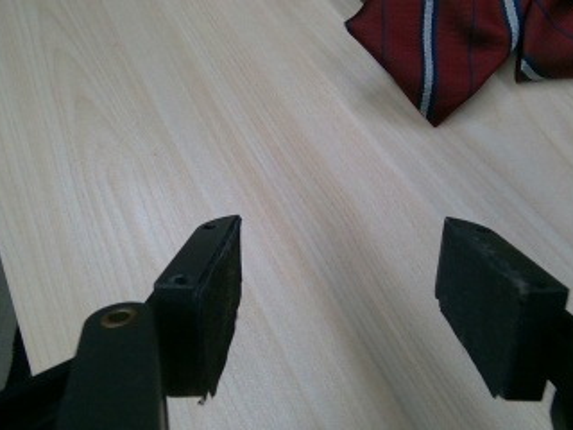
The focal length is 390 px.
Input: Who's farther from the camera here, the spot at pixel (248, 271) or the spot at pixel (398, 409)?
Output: the spot at pixel (248, 271)
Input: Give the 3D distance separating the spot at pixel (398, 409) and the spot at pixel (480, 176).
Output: 101 mm
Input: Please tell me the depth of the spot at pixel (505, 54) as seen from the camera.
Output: 163 mm
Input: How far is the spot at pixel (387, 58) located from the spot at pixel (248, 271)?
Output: 111 mm
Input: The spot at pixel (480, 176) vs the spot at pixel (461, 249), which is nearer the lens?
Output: the spot at pixel (461, 249)
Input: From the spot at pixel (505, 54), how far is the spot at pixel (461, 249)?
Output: 120 mm
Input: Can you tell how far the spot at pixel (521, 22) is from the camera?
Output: 160 mm
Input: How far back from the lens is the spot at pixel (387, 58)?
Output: 165 mm
